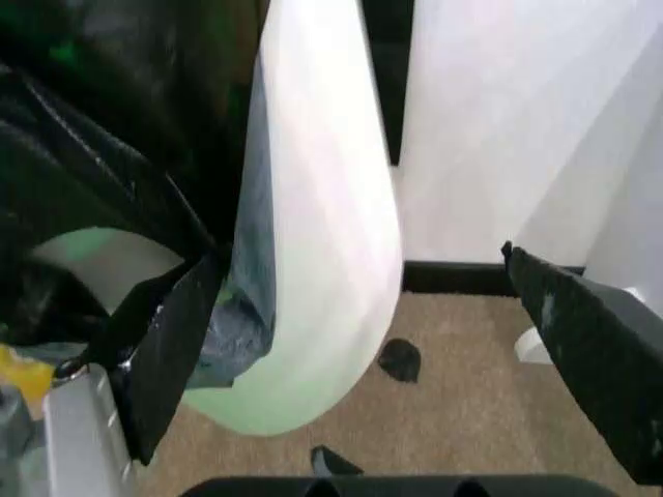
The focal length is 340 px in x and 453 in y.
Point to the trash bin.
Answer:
(322, 238)

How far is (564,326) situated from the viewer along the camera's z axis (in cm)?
9.4

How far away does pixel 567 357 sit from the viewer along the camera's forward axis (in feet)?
0.306

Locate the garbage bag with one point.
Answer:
(114, 136)

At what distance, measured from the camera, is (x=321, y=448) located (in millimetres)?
435
